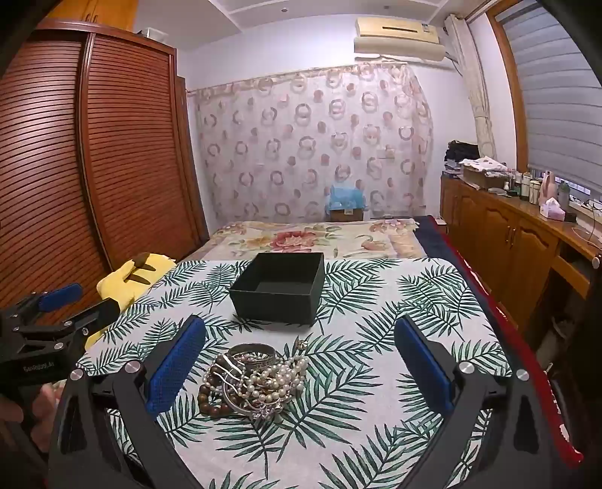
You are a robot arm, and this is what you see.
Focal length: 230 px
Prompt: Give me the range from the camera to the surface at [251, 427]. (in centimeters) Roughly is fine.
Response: 19 centimeters

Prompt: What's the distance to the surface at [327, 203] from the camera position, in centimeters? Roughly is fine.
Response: 222 centimeters

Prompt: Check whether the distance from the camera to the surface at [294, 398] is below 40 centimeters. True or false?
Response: True

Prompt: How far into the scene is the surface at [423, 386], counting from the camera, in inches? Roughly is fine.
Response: 3 inches

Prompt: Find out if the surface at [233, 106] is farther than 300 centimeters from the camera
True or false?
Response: False

